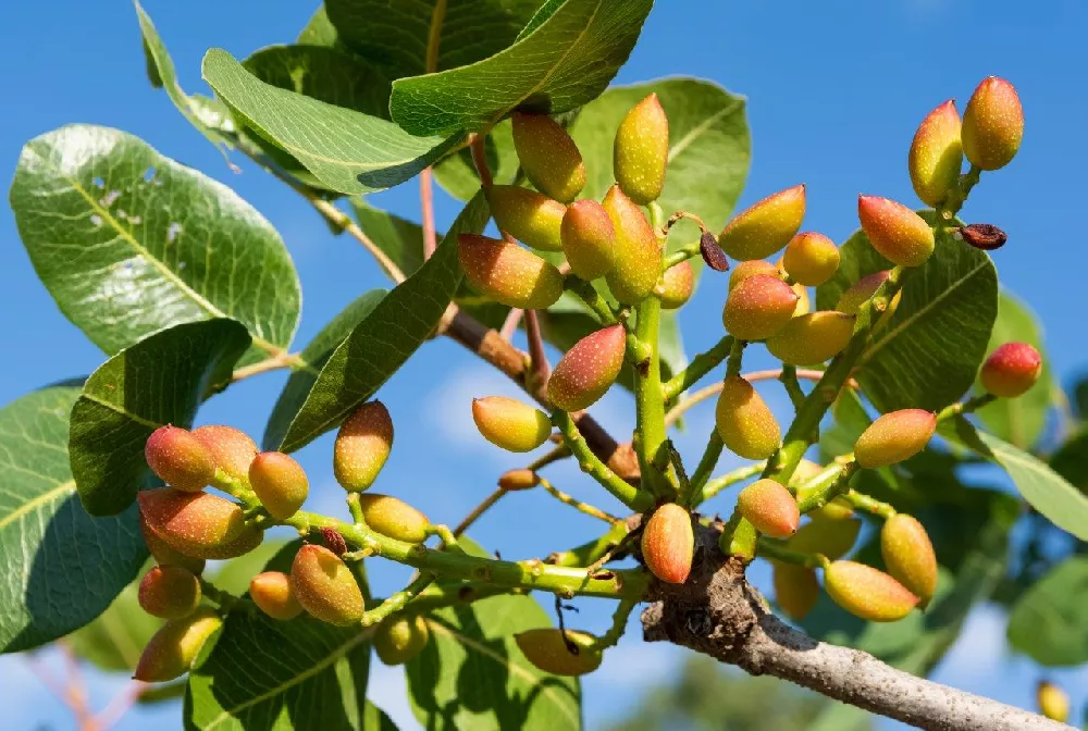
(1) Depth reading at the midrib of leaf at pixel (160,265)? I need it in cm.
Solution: About 37.1cm
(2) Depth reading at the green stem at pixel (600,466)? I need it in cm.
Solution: About 32.1cm
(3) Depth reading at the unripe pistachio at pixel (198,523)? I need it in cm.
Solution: About 29.9cm
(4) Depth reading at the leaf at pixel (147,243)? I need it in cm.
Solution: About 37.0cm
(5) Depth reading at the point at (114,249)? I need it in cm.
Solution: About 36.8cm
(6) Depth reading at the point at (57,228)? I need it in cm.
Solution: About 36.5cm
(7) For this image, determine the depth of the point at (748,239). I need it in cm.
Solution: About 31.8cm
